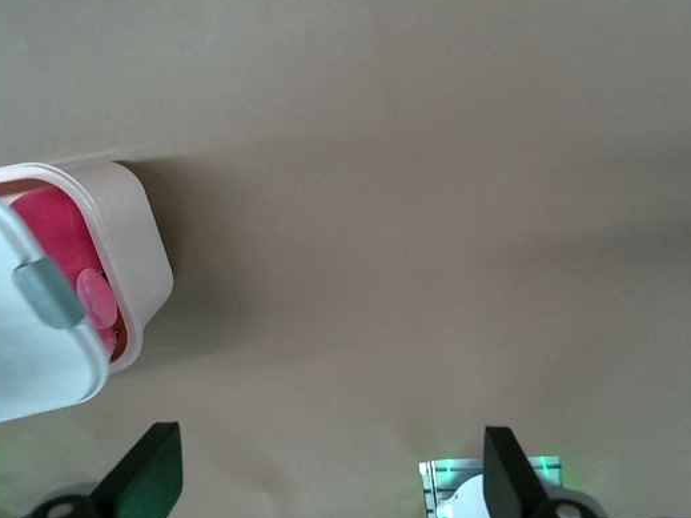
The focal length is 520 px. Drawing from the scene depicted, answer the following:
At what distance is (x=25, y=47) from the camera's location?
1.978 feet

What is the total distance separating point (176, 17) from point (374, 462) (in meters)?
0.63

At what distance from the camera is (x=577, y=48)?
1.660 ft

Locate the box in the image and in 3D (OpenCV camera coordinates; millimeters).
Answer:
[129, 240], at (-234, -20, 571)

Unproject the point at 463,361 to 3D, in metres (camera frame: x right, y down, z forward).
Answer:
(0.154, 0.133, 0.665)

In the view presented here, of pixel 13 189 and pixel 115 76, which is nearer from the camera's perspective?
pixel 13 189

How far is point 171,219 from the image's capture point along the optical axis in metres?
0.66

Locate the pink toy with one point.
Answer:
[56, 227]

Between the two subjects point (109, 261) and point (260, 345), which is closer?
point (109, 261)

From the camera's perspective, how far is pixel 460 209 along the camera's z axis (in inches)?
23.23

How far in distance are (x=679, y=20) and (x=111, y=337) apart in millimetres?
660

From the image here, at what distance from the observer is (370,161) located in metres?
0.59

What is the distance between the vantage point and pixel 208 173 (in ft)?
2.05

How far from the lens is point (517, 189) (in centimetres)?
57.0

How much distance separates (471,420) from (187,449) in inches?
16.99

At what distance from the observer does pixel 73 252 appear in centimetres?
52.1

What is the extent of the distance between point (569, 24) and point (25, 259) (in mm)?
534

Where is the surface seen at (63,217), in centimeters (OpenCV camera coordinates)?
(-27.3, -4.0, 51.0)
